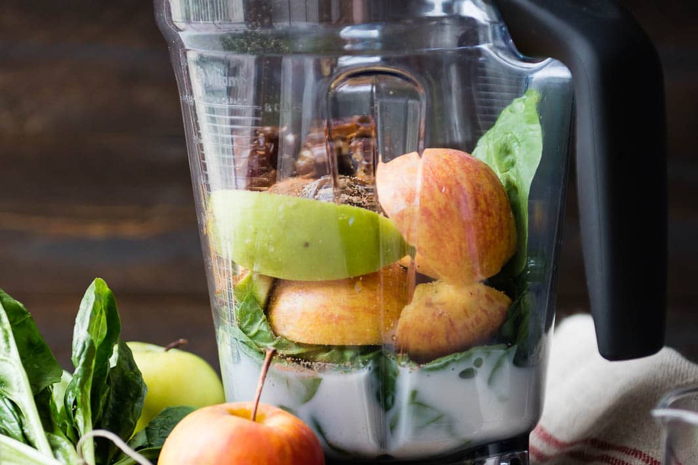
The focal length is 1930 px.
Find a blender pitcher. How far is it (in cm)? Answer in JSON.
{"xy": [409, 195], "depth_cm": 77.4}
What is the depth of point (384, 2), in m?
0.752
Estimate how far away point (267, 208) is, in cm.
77.8
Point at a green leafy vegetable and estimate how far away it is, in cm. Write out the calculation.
Pixel: (517, 180)
Edge pixels: (515, 100), (517, 363)
Size in pixels = √((517 − 515)² + (363 − 100)²) = 263 px
Actual size ≈ 10.8 cm
Depth = focal length × actual size / size in pixels = 1930 × 10.8 / 263 = 79.3 cm
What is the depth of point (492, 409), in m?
0.808
